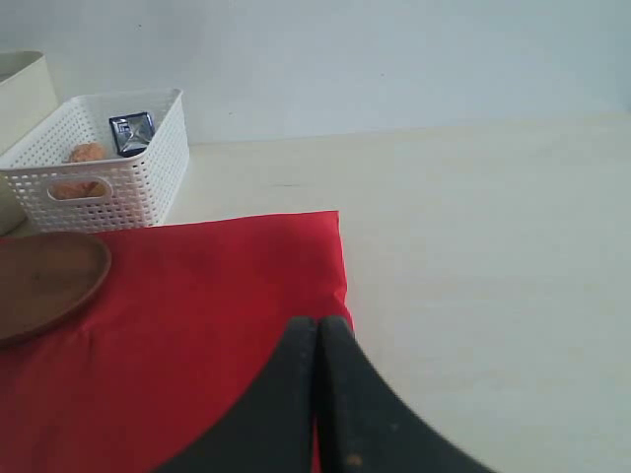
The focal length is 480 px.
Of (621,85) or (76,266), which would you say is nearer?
(76,266)

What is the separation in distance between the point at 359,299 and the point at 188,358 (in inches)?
5.51

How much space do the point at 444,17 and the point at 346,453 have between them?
628 mm

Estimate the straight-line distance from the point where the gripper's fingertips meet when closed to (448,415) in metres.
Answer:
0.22

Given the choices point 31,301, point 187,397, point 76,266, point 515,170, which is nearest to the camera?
point 187,397

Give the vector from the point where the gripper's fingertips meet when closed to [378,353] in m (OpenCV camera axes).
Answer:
(0.045, 0.064, 0.228)

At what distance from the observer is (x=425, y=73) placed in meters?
0.64

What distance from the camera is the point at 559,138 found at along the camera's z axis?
624 mm

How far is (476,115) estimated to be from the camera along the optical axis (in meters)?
0.68

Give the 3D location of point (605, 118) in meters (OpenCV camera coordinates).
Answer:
(0.396, -0.132, 0.665)

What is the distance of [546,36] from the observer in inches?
24.34

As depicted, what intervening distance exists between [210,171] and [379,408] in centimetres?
56.2

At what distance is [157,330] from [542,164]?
0.46 m

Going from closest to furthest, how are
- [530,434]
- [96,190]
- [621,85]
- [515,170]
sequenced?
[530,434] → [96,190] → [515,170] → [621,85]

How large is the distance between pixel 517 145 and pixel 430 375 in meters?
0.39

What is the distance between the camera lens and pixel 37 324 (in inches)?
14.64

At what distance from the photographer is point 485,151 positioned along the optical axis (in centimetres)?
60.9

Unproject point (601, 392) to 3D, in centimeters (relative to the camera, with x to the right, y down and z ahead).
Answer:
(18.2, 11.1, 31.0)

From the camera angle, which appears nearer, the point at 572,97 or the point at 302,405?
the point at 302,405

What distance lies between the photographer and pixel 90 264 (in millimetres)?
441

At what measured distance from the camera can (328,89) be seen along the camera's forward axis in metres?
0.66

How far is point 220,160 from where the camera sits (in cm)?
64.4

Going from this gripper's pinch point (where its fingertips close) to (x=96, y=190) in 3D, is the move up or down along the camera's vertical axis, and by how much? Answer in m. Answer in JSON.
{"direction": "up", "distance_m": 0.059}

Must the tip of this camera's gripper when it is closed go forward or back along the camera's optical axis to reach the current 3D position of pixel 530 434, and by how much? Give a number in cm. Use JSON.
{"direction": "forward", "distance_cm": 17.0}

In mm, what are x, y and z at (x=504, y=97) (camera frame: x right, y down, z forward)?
(258, -162, 662)

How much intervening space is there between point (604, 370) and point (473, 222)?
185 mm

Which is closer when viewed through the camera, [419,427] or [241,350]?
[419,427]
